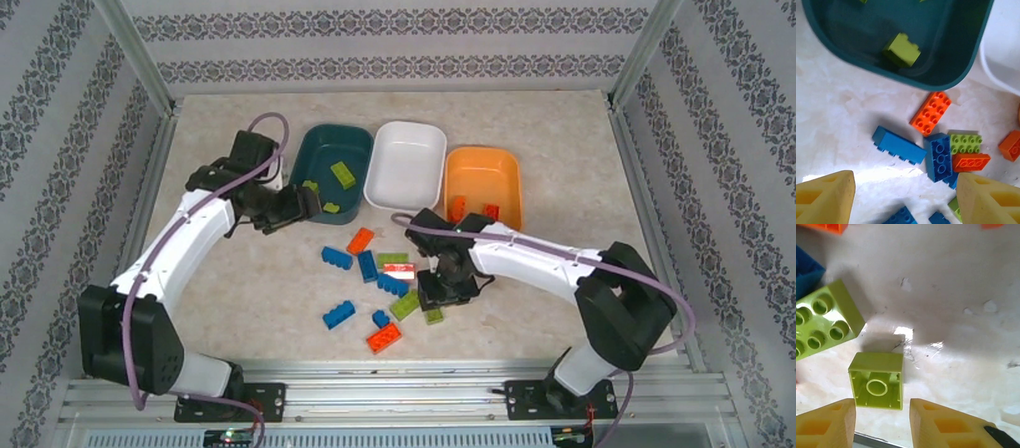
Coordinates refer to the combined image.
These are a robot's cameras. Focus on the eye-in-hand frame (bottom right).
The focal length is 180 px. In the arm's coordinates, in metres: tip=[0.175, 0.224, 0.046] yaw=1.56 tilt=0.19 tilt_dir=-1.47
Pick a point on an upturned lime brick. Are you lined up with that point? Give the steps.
Upturned lime brick: pixel (877, 387)
Going straight down, the gripper lands at: (889, 379)
Gap right in the image ≈ -0.008 m
Gap up in the image ≈ -0.010 m
Image right, in the arm's axes = (cos(yaw), sin(yaw)) = (cos(1.56), sin(1.56)) = (0.011, 1.000)
Image up, in the arm's axes = (-sin(yaw), cos(yaw)) = (-1.000, 0.011)
Move = gap right × image right + gap up × image up = -0.008 × (0.011, 1.000) + (-0.010) × (-1.000, 0.011) = (0.010, -0.008) m
New position = tip + move = (0.175, 0.224) + (0.010, -0.008) = (0.185, 0.216) m
Distance to move = √(0.010² + (-0.008)²) = 0.013 m
Lined up (within 0.02 m)? 0.013 < 0.02, so yes
